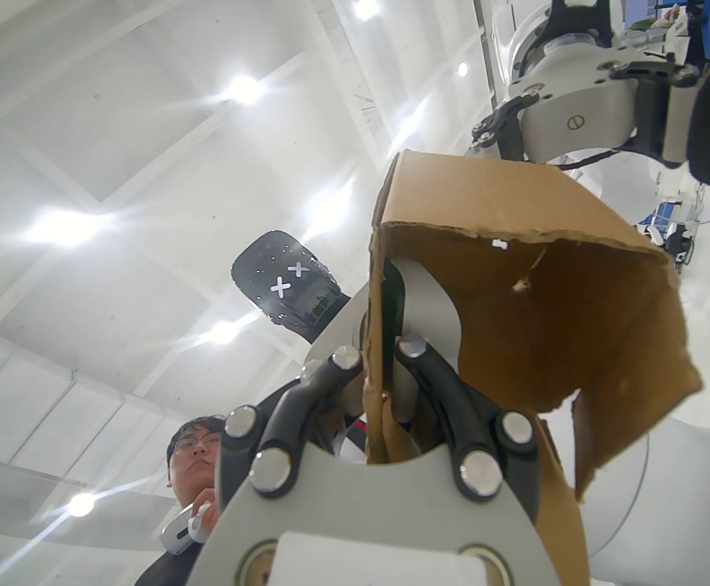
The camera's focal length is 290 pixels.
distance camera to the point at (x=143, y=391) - 4.08 meters
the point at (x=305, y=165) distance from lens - 4.06 meters
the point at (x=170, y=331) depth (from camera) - 4.02 meters
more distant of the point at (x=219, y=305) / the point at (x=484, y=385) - the point at (x=219, y=305)
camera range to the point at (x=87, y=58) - 2.54 meters
